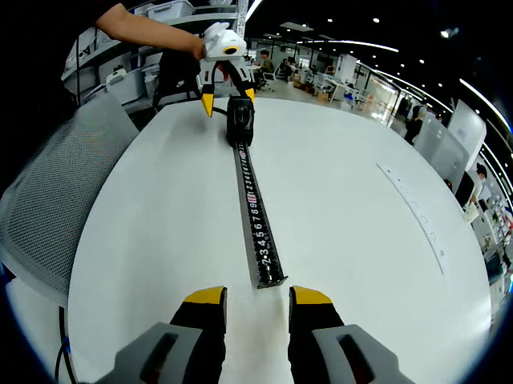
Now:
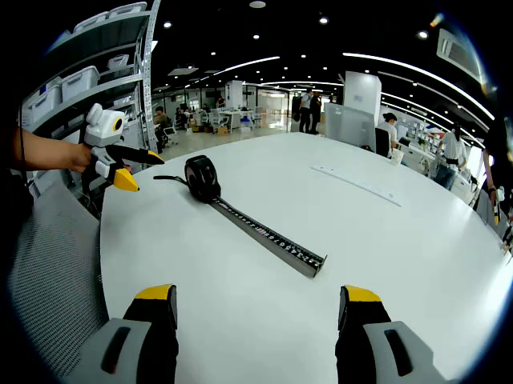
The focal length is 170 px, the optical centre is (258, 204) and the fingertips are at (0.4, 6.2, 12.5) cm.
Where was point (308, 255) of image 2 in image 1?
[272, 259]
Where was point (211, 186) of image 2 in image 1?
[240, 130]
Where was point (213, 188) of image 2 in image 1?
[242, 132]
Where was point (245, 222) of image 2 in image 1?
[246, 180]
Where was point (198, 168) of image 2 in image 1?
[234, 107]
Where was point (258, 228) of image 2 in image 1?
[252, 194]
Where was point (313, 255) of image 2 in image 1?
[277, 263]
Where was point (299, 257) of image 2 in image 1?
[260, 254]
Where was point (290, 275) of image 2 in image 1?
[240, 270]
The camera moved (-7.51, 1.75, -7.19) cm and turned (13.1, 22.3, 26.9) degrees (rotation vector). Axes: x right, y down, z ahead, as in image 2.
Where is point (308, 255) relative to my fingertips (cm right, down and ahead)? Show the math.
Match in image 1: (272, 259)
Lens distortion: small
Without the rotation = (272, 259) rotated by (-13.1, -22.3, -26.9) degrees = (241, 308)
Disparity in x = 241 - 308 = -67 px
Pixels from centre = 241 - 258 = -17 px
Depth = (focal length * move right - pixels from centre * move ahead) / disparity = (170 * (-7.51) - (-17) * (-7.19)) / (-67) = (-1276.7 - 122.23) / (-67) = -1398.93 / (-67) = 20.9 cm
Right of the camera ~ 6.5 cm
Down from the camera ~ 6.8 cm
Offset = (right, down, depth) - fingertips = (6.5, 6.8, 20.9) - (0.4, 6.2, 12.5) = (6.1, 0.6, 8.4) cm
Between the fingers? no
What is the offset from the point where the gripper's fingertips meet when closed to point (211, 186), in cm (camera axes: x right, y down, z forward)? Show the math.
Match in image 1: (240, 130)
Lens distortion: small
Without the rotation = (240, 130) rotated by (-13.1, -22.3, -26.9) degrees = (145, 197)
Disparity in x = 145 - 211 = -66 px
Pixels from centre = 145 - 258 = -113 px
Depth = (focal length * move right - pixels from centre * move ahead) / disparity = (170 * (-7.51) - (-113) * (-7.19)) / (-66) = (-1276.7 - 812.47) / (-66) = -2089.17 / (-66) = 31.7 cm
Right of the camera ~ -9.1 cm
Down from the camera ~ -3.3 cm
Offset = (right, down, depth) - fingertips = (-9.1, -3.3, 31.7) - (0.4, 6.2, 12.5) = (-9.5, -9.5, 19.2) cm
Between the fingers? no
